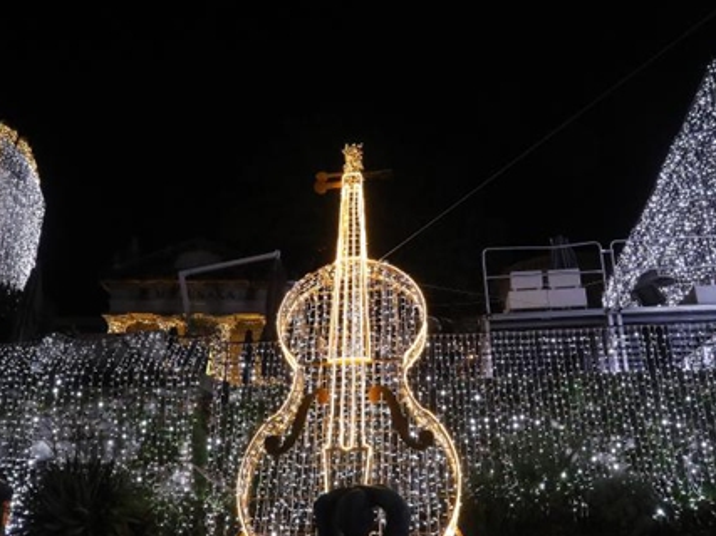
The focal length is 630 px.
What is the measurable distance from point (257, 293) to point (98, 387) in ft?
35.8

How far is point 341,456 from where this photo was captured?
15.3ft

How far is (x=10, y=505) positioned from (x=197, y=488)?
2.60 m

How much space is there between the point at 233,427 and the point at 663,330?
7291mm

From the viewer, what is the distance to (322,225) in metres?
19.9

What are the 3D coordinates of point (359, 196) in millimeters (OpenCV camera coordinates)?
(8, -614, 5643)

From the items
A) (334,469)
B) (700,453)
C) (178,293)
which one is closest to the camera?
(334,469)

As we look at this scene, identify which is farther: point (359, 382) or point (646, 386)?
point (646, 386)

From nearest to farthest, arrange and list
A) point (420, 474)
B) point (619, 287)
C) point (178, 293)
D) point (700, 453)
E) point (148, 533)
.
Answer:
point (420, 474) < point (148, 533) < point (700, 453) < point (619, 287) < point (178, 293)

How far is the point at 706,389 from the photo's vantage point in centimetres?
915

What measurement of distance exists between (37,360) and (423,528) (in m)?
7.75

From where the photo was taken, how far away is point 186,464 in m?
9.40

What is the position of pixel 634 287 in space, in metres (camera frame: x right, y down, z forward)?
(5.45, 0.42, 12.73)

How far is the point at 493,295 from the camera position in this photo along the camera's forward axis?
21.8 m

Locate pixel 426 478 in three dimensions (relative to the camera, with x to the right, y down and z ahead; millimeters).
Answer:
(621, 1919, 5639)

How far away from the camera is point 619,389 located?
9.29 meters

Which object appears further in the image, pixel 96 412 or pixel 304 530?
pixel 96 412

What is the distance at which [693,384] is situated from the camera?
30.2 ft

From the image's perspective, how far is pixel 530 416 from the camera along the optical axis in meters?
9.32

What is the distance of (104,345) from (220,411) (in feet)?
9.31

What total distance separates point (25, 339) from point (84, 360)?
371 inches

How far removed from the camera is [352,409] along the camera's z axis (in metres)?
4.71
